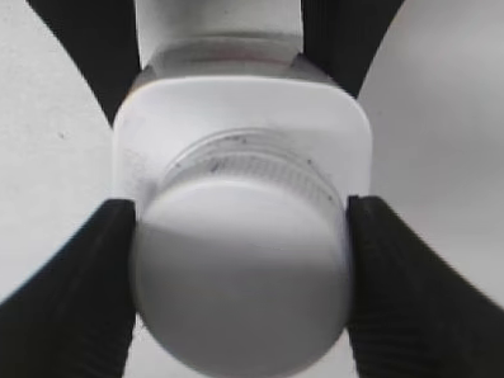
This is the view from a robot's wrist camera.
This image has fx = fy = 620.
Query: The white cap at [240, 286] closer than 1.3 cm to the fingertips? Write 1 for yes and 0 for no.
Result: 0
